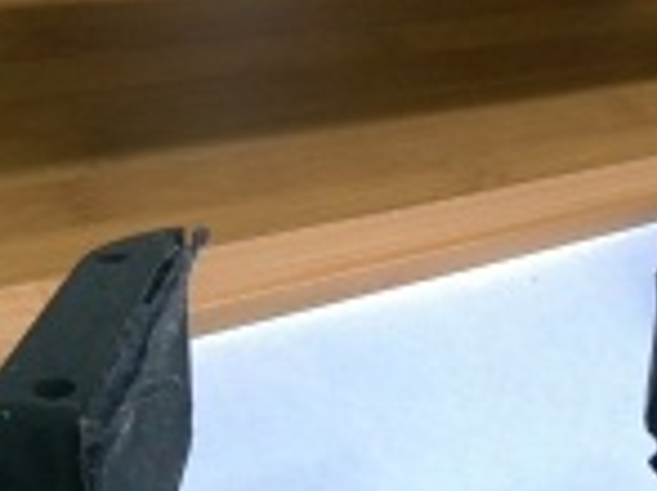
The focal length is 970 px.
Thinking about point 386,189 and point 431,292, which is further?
point 386,189

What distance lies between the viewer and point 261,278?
0.773 ft

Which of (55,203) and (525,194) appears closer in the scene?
(55,203)

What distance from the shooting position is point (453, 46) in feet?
1.177

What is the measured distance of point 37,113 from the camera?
27.9 centimetres

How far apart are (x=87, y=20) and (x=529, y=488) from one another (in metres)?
0.213

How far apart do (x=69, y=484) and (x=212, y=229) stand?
0.183 m

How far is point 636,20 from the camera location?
408mm

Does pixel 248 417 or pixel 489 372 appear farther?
pixel 489 372

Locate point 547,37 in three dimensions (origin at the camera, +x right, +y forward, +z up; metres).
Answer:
(0.086, 0.379, 0.081)

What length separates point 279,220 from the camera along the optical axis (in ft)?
0.855

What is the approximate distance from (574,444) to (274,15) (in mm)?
198

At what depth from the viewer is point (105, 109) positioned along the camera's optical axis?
288 mm

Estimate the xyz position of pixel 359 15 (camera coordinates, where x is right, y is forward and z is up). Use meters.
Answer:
(0.012, 0.364, 0.086)

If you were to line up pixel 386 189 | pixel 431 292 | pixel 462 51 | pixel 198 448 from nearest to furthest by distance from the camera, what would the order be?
1. pixel 198 448
2. pixel 431 292
3. pixel 386 189
4. pixel 462 51

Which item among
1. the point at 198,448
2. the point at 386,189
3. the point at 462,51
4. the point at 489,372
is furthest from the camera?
the point at 462,51

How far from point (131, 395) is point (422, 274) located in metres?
0.183

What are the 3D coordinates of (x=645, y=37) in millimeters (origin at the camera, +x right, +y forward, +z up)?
(130, 396, 85)

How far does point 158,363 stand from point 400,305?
16.6cm

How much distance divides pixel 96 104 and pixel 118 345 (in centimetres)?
22.1

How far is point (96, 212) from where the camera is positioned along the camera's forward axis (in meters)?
0.250

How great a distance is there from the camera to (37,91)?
0.945 ft

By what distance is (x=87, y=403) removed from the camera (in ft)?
0.232
